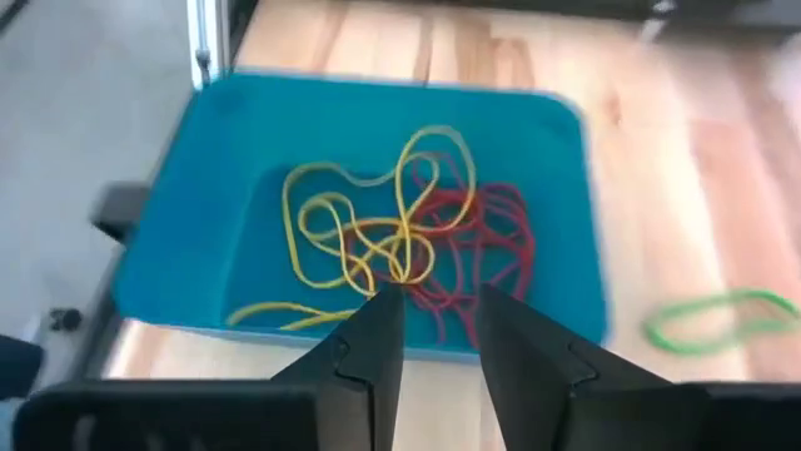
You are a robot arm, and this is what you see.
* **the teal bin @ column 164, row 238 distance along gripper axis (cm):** 5.8
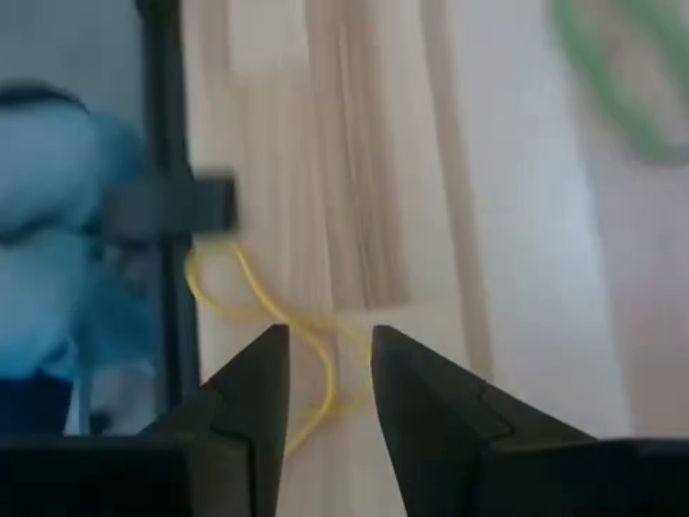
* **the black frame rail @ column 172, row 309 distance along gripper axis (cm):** 7.5
